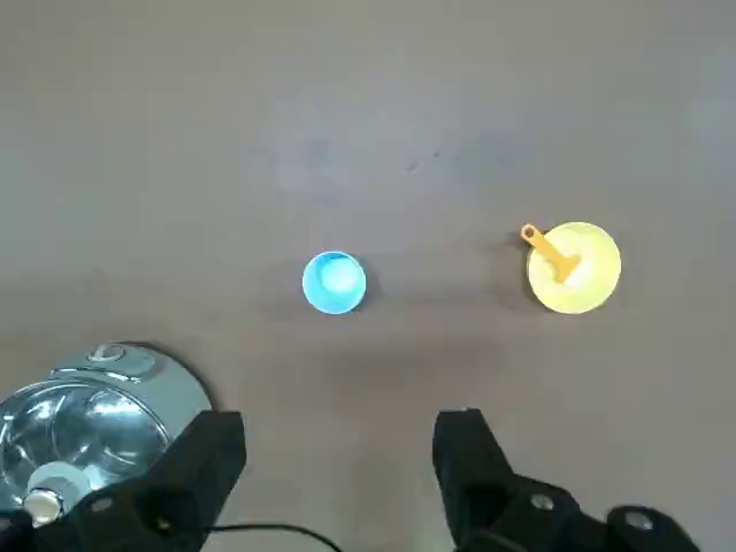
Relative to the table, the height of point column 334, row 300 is 29 mm.
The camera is 613 mm above the table.
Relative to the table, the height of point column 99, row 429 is 131 mm.
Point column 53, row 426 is 139 mm above the table.
